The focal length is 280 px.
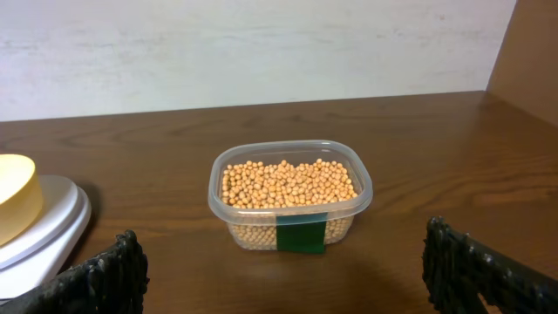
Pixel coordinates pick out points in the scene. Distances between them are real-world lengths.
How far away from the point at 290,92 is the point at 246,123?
133 millimetres

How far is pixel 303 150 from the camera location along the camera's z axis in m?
0.338

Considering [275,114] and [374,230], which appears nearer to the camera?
[374,230]

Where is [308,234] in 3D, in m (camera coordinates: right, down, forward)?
(0.031, 0.076, 0.273)

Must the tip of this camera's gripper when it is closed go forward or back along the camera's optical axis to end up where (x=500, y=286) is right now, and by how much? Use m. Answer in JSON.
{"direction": "back", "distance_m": 0.031}

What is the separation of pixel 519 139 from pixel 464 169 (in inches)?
6.26

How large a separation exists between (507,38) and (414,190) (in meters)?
0.466

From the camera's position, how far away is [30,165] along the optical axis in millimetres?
290

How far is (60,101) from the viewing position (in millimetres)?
568

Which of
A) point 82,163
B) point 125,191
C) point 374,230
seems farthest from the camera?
point 82,163

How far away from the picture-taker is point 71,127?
21.55 inches

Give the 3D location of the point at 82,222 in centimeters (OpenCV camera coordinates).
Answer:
(-21.5, 7.5, 31.2)

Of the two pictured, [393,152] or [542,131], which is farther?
[542,131]

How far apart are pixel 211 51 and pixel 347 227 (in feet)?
1.406

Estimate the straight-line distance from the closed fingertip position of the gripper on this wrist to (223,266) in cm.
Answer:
21.0

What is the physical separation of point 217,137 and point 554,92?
2.010ft

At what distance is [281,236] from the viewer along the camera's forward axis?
0.905ft

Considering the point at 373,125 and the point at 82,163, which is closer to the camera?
the point at 82,163

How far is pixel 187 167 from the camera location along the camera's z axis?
0.425m

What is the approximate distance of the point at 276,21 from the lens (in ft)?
1.731

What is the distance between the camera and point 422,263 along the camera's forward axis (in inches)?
3.39

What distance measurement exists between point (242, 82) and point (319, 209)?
40.5 centimetres

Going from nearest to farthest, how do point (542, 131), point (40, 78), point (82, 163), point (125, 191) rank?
point (125, 191) → point (82, 163) → point (542, 131) → point (40, 78)

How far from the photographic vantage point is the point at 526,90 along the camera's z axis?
0.557 m

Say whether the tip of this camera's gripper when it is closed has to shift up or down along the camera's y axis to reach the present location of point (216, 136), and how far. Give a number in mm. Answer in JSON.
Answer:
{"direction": "up", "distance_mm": 69}

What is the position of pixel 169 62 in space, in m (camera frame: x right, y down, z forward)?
(-0.208, -0.182, 0.548)

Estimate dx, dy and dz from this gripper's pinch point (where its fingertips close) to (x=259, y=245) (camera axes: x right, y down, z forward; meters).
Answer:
(-0.017, 0.057, 0.193)
